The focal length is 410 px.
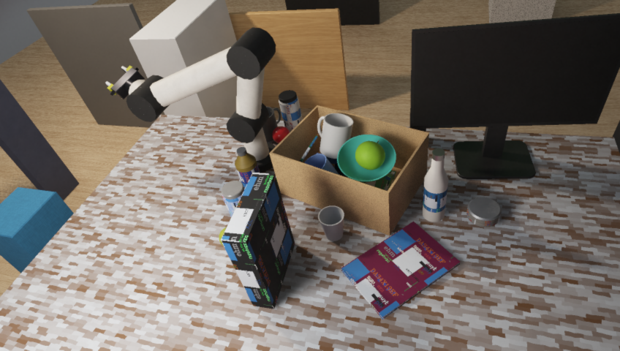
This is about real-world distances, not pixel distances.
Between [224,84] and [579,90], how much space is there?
1.990m

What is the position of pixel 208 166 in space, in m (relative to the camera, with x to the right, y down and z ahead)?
(-0.366, -0.033, 1.465)

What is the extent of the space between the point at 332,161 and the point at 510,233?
55.3cm

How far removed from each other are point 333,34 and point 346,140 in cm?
150.4

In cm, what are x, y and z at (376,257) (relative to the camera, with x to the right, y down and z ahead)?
(17.3, 21.4, 106.9)

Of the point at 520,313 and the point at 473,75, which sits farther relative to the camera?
the point at 473,75

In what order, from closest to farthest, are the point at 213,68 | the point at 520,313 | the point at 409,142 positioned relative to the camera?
the point at 520,313
the point at 213,68
the point at 409,142

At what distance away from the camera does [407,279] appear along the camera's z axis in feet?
3.307

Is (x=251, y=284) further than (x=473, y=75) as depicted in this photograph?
No

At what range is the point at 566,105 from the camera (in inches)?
43.30

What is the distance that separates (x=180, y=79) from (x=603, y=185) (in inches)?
48.37

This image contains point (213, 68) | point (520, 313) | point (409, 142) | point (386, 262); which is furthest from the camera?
point (409, 142)

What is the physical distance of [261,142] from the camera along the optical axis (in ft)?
4.432

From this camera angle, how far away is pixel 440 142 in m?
1.369

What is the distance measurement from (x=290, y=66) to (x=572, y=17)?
2.003 metres

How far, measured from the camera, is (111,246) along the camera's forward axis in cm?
125.3

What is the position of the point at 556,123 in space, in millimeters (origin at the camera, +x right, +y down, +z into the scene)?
(689, -146, 1143)

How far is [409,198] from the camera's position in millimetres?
1182

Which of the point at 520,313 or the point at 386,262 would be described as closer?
the point at 520,313

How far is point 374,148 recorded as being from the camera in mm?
1097

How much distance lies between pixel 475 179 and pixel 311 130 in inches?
20.92

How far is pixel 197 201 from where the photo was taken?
1.341 m

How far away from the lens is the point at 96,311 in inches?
43.01
